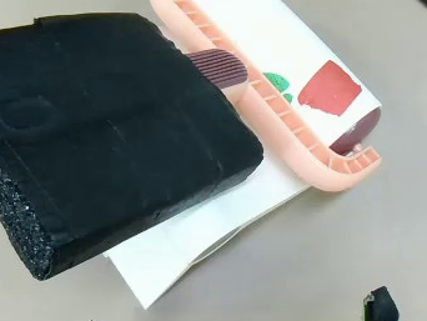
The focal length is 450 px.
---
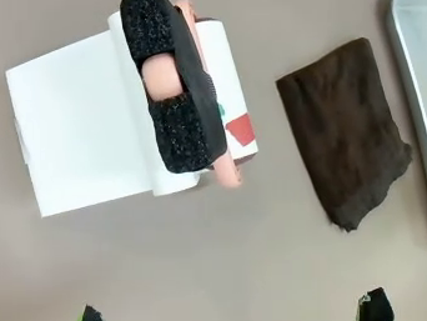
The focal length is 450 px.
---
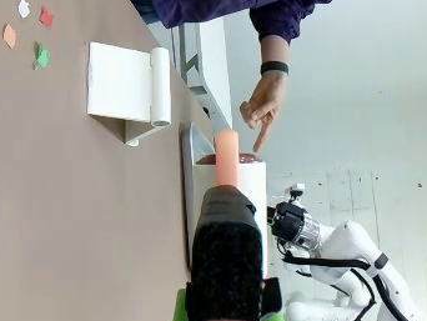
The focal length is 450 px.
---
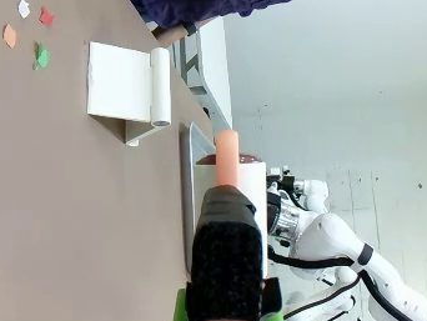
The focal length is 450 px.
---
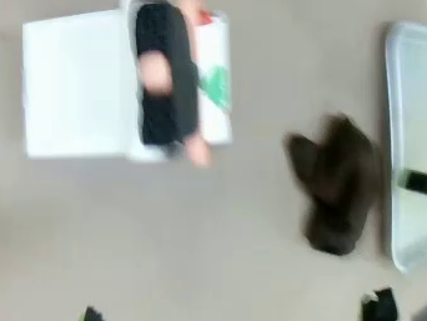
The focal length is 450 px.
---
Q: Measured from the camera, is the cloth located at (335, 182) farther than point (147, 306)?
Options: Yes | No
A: Yes
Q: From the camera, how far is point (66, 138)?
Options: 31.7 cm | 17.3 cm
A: 31.7 cm
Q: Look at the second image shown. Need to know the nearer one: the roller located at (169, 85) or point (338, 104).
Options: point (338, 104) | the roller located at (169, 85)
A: the roller located at (169, 85)
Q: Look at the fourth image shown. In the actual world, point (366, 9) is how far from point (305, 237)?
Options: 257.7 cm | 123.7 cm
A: 257.7 cm
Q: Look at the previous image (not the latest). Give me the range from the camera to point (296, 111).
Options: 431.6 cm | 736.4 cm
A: 431.6 cm
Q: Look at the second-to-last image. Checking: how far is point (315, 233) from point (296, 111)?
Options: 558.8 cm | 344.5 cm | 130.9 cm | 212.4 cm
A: 344.5 cm
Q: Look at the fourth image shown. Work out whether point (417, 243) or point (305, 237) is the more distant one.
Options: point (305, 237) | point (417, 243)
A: point (417, 243)
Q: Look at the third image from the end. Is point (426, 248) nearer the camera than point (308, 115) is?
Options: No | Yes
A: Yes
